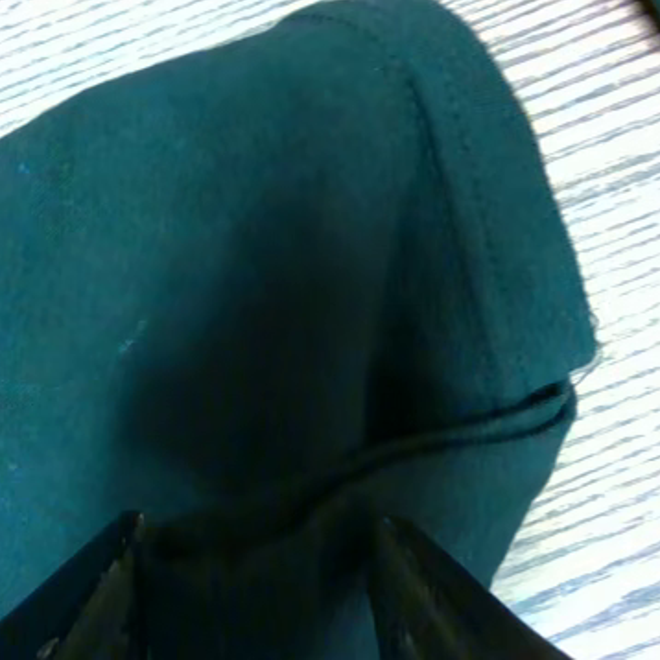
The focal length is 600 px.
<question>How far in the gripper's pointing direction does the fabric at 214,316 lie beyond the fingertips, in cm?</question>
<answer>3.9 cm</answer>
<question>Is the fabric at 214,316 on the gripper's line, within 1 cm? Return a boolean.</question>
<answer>false</answer>
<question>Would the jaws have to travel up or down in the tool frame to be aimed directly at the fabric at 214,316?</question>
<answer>up</answer>
